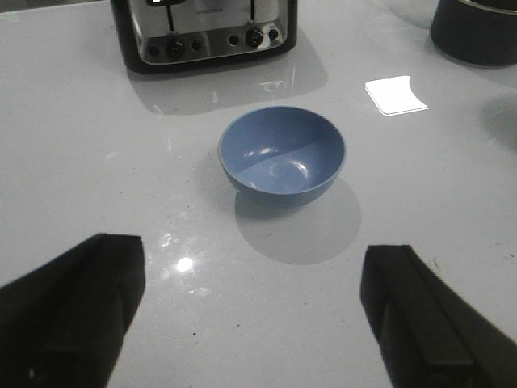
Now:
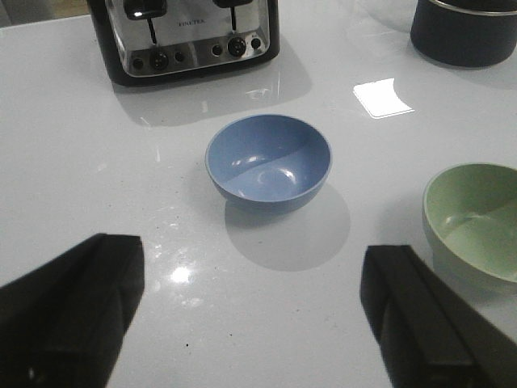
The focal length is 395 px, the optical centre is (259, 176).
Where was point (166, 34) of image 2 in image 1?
[183, 22]
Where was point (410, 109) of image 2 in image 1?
[426, 107]
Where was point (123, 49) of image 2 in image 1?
[141, 36]
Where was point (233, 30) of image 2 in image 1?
[251, 20]
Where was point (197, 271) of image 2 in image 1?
[206, 261]
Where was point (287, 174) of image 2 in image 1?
[300, 167]
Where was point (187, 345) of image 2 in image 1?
[193, 334]
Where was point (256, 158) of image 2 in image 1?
[269, 149]
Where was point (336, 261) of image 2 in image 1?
[346, 257]
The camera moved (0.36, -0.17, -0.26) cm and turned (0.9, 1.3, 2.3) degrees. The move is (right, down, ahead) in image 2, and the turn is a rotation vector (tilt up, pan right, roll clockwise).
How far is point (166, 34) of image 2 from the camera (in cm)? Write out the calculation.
Match in image 1: (183, 22)
Lens distortion: small
With the camera's turn undone = (183, 22) rotated by (-0.9, -1.3, -2.3) degrees = (168, 32)
Shift in x = 168 - 166 = 2 px, too small to triangulate
Depth ≈ 56.0 cm
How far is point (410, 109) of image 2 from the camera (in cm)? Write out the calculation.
Match in image 1: (426, 107)
Lens distortion: small
With the camera's turn undone = (426, 107) rotated by (-0.9, -1.3, -2.3) degrees = (412, 108)
Shift in x = 412 - 410 = 2 px, too small to triangulate
Depth ≈ 55.1 cm
